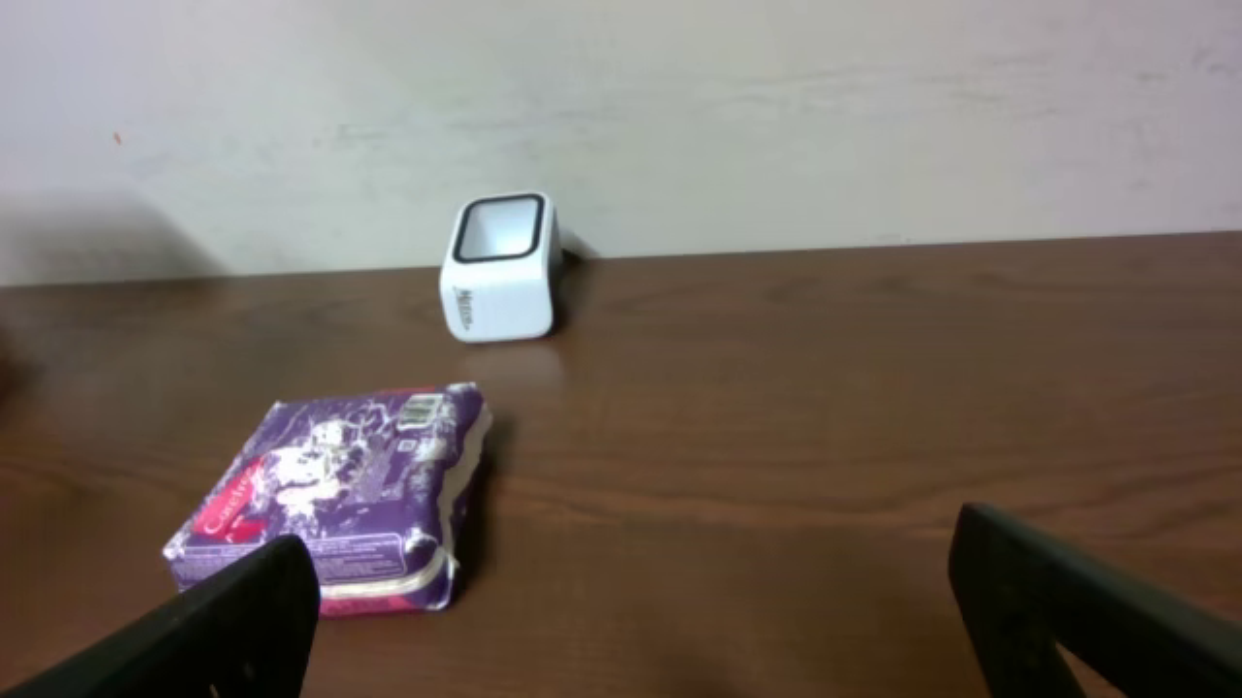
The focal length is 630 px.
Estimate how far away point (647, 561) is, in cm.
30.7
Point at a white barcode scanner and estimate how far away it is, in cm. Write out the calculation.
Location: (501, 260)
Edge pixels: (443, 267), (555, 267)
Span in the image = 555 − 443 = 112 px
Actual span ≈ 8.9 cm
Depth = focal length × actual span ÷ span in the image = 630 × 8.9 ÷ 112 = 50.1 cm
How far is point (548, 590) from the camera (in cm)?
30.0
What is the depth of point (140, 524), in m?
0.380
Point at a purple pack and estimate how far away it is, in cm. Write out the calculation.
Location: (352, 472)
Edge pixels: (198, 509), (466, 496)
Span in the image = √((466 − 198)² + (509 − 496)²) = 268 px
Actual span ≈ 12.5 cm
Depth = focal length × actual span ÷ span in the image = 630 × 12.5 ÷ 268 = 29.4 cm
